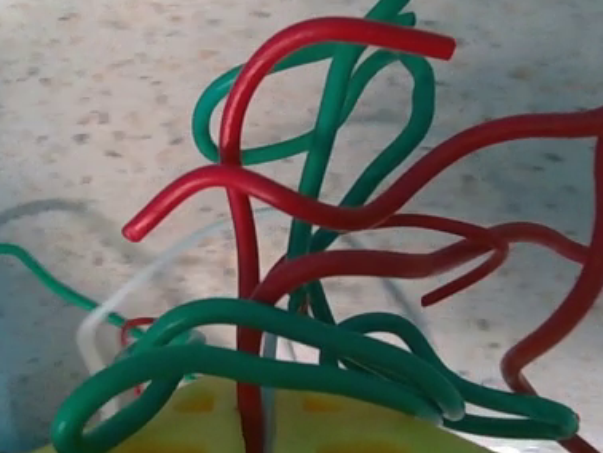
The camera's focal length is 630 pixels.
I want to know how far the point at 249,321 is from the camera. about 2.9 in
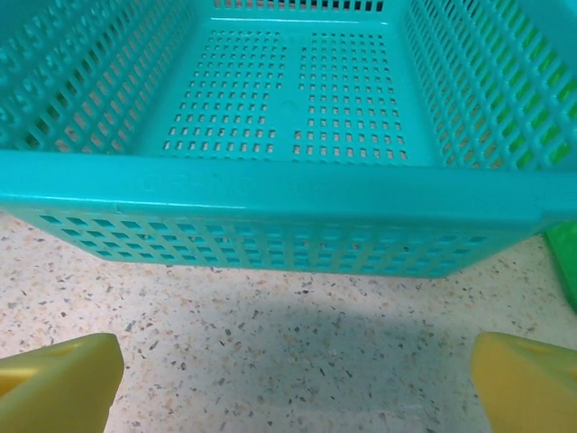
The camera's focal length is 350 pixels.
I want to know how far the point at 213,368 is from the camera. about 6.2 in
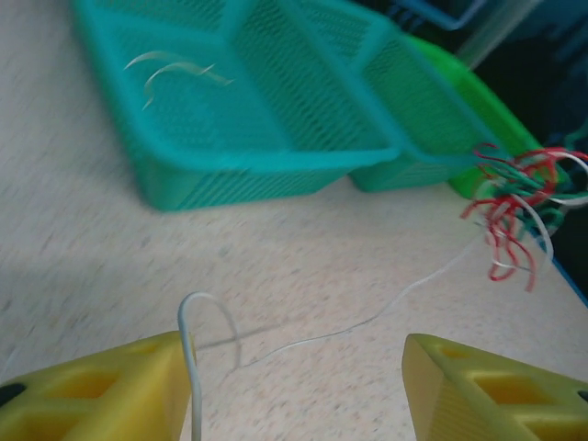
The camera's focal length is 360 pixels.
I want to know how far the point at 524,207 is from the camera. about 9.2 in
